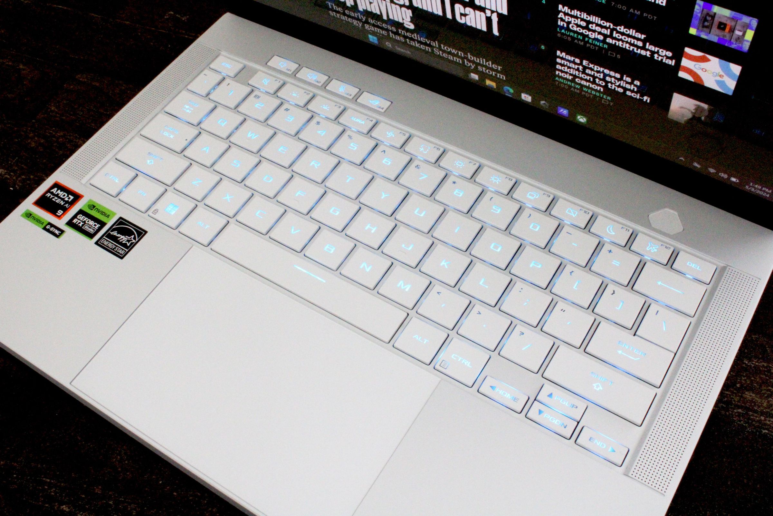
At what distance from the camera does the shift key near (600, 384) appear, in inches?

12.9 inches or so.

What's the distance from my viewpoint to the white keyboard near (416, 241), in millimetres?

About 362 millimetres from the camera.

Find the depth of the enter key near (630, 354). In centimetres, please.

I'd estimate 33.2 centimetres.

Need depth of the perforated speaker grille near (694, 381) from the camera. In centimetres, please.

The camera is 32.6 centimetres from the perforated speaker grille near (694, 381).

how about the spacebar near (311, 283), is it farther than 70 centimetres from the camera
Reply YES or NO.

NO

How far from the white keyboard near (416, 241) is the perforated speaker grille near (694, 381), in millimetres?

125 millimetres

